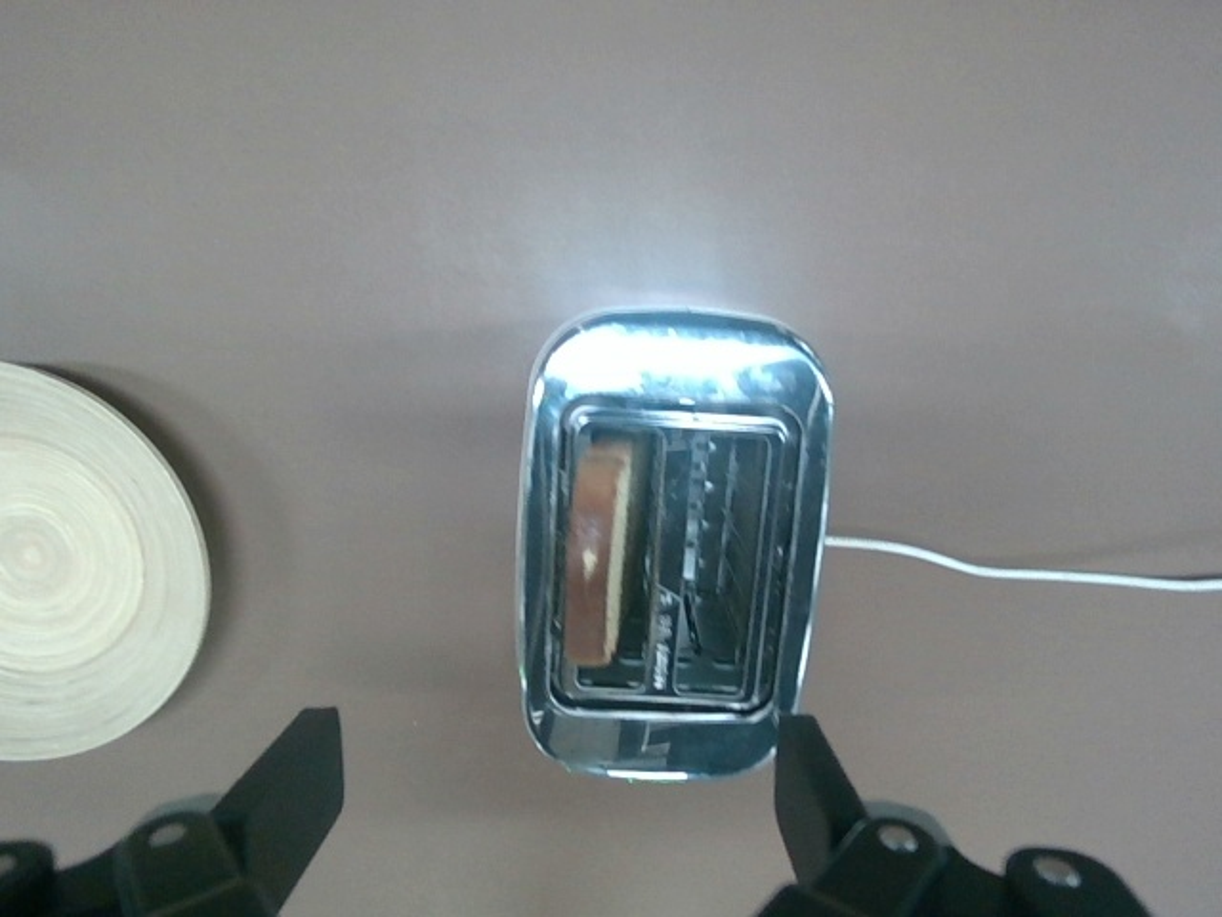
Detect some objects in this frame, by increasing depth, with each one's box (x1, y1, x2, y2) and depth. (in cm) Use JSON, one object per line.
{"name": "bread slice", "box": [563, 437, 640, 667], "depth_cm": 33.2}
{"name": "round cream plate", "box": [0, 363, 210, 760], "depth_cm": 55.5}

